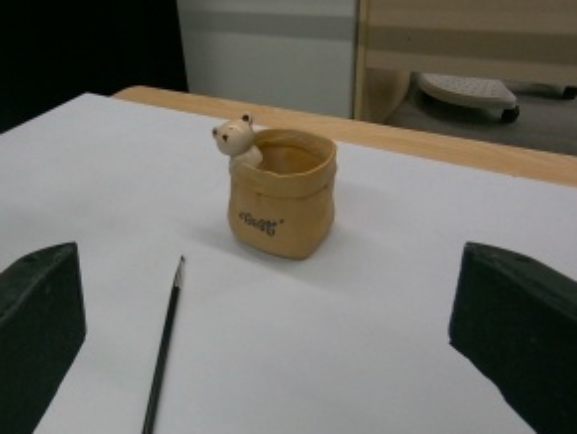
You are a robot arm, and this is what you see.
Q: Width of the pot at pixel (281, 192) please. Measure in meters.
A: It measures about 0.073 meters.
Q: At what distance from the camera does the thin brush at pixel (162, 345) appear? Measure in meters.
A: It's roughly 0.279 meters from the lens.
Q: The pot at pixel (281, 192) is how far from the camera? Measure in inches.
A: Looks like 11.5 inches.
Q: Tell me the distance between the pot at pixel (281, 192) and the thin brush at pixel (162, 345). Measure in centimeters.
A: My estimate is 12.8 centimeters.
